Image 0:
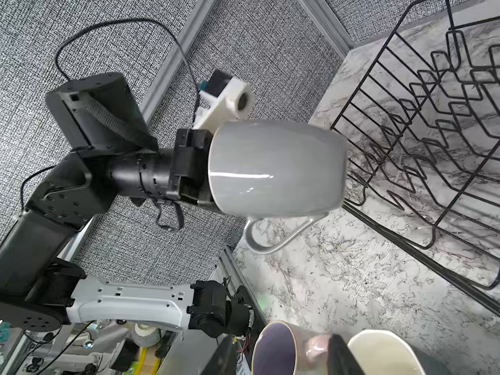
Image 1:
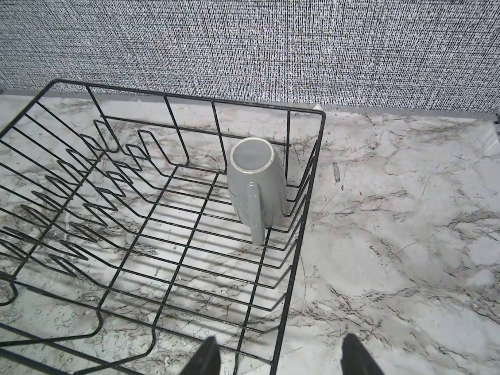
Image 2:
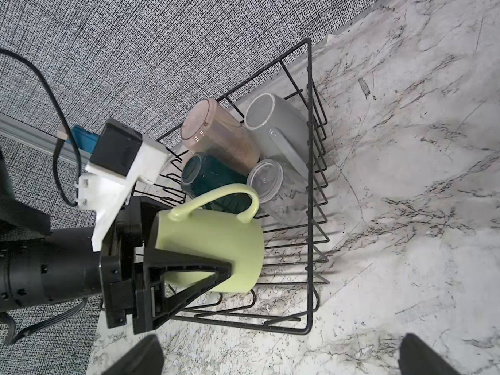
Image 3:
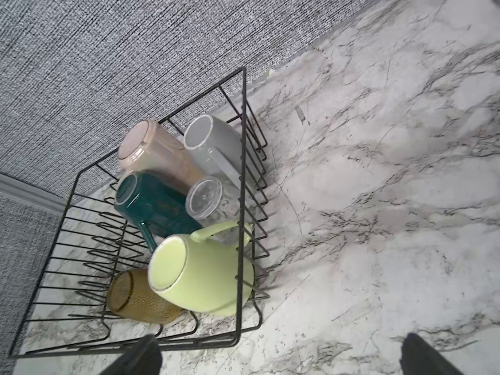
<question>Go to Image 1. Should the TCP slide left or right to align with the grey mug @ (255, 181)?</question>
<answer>Left</answer>
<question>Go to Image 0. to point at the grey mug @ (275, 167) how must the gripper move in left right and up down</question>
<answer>Left by 0.0 cm, up by 3.1 cm</answer>
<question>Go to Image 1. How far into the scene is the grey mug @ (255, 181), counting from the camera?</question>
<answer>27.8 cm</answer>
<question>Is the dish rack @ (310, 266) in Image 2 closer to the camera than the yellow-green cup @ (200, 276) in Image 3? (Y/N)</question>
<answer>Y</answer>
